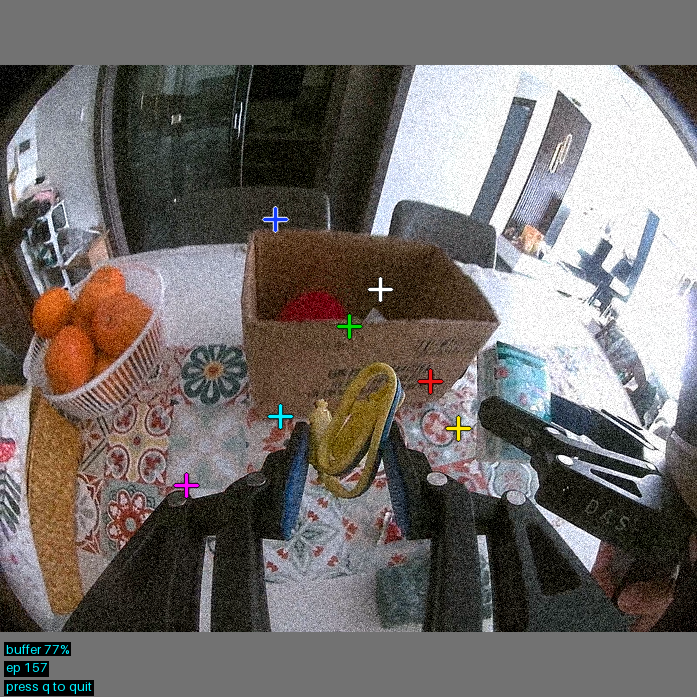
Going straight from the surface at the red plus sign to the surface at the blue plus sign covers 468 mm.
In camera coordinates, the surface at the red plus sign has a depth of 287 mm.
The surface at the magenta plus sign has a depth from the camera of 221 mm.
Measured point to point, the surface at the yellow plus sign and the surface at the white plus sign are 213 mm apart.
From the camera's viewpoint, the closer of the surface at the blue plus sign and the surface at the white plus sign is the surface at the white plus sign.
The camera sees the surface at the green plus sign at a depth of 188 mm.
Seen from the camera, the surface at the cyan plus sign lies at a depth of 283 mm.
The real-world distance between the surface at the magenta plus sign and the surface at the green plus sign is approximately 230 mm.
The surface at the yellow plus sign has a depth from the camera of 325 mm.
